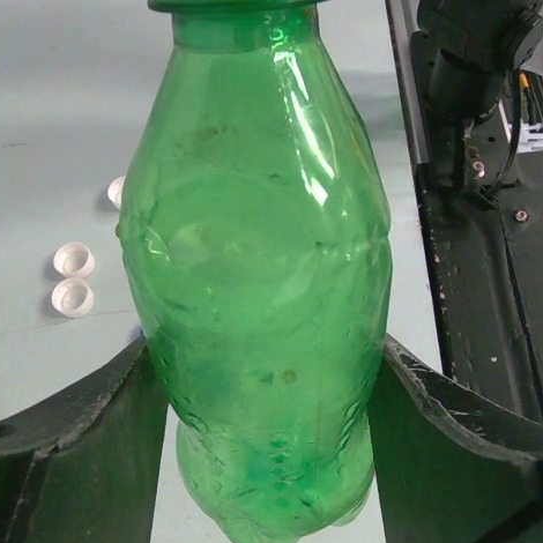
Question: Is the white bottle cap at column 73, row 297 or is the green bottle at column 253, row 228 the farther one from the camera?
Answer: white bottle cap

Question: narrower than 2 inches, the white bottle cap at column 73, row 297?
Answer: Yes

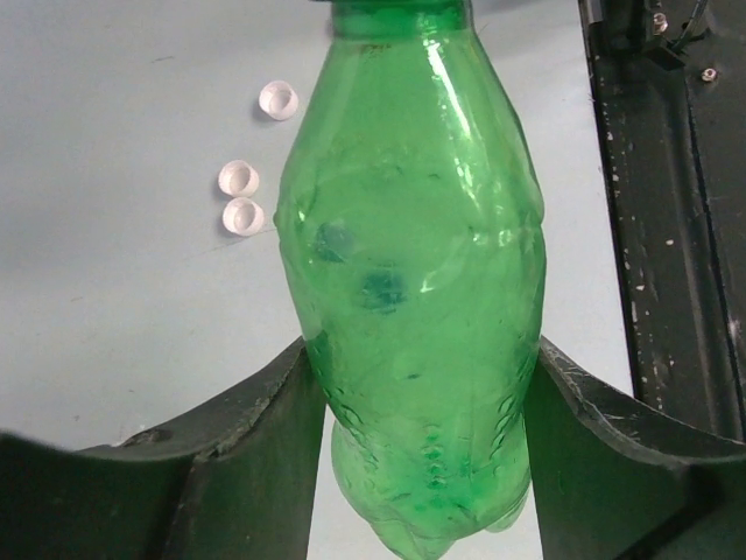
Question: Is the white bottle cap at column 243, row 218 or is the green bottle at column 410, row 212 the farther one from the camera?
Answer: white bottle cap

